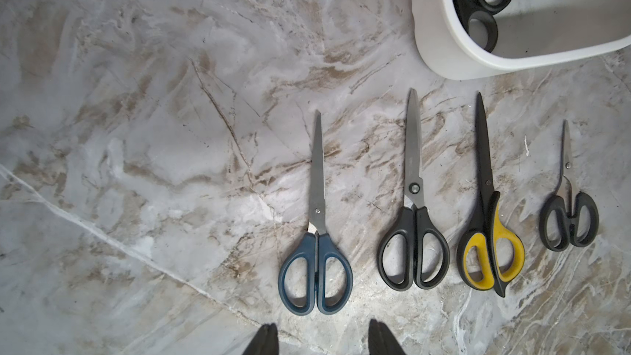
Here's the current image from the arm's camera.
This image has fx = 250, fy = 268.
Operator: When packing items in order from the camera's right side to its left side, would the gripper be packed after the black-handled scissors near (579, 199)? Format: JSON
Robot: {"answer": "yes"}
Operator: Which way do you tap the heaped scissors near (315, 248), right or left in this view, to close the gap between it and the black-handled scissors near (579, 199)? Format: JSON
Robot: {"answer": "right"}
